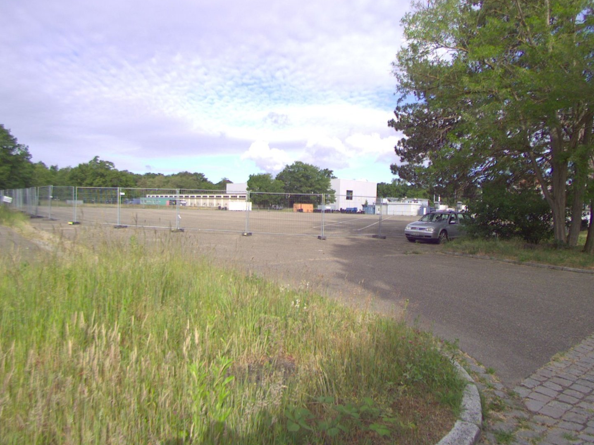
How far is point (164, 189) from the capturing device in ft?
65.5

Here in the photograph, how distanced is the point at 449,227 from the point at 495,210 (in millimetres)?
2514

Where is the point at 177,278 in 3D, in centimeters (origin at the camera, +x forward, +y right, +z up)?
(533, -153, -70)

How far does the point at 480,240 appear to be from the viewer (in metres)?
14.4

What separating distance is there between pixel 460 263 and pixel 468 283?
11.0ft

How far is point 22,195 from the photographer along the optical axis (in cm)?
3415

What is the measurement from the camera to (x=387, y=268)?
9.87m

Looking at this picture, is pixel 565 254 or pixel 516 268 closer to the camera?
pixel 516 268

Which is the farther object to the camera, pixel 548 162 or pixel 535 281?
pixel 548 162

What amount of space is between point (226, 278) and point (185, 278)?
57 cm

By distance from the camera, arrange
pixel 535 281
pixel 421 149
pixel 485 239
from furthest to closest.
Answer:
pixel 421 149 → pixel 485 239 → pixel 535 281

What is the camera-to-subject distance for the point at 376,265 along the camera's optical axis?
1046 centimetres

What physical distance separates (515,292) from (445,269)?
8.08 ft

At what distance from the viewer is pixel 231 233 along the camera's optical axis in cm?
1929

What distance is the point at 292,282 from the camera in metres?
7.94

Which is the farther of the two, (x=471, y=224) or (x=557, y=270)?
(x=471, y=224)

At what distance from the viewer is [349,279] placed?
838 centimetres

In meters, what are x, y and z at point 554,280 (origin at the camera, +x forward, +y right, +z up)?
(9.07, 5.77, -1.25)

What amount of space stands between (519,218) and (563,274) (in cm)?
609

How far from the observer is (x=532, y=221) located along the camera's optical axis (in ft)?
47.7

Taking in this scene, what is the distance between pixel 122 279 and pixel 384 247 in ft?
40.5

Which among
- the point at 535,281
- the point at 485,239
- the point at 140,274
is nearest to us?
the point at 140,274

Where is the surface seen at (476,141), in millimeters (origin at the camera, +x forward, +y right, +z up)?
(13985, 6204, 2681)
